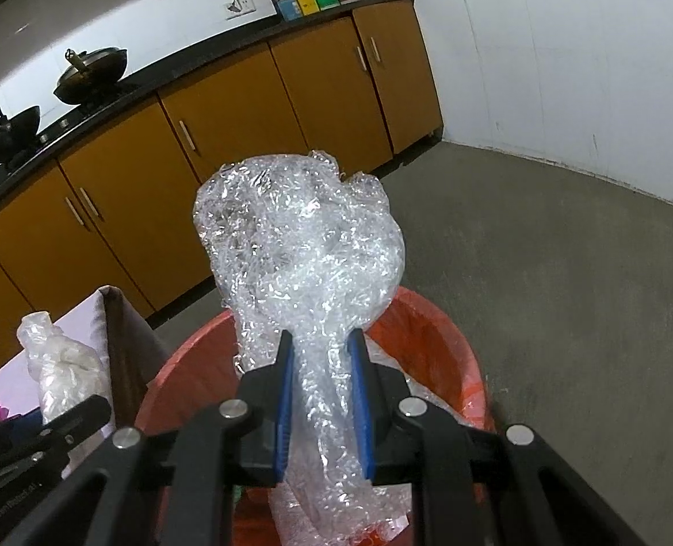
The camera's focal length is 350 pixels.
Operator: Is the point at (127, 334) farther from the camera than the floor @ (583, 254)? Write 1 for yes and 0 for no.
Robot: 0
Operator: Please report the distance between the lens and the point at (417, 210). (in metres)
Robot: The distance from the camera to the point at (417, 210) is 1.259 metres.
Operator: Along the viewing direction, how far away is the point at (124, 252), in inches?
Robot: From the viewpoint of this photo, the point at (124, 252) is 40.1 inches away.
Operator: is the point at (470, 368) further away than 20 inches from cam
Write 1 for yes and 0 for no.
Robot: 0
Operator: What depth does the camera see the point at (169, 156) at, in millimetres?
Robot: The point at (169, 156) is at a depth of 989 millimetres.
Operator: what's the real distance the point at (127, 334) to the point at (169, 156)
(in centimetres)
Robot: In the real scene, the point at (127, 334) and the point at (169, 156) are separated by 74.2 centimetres, point to point.
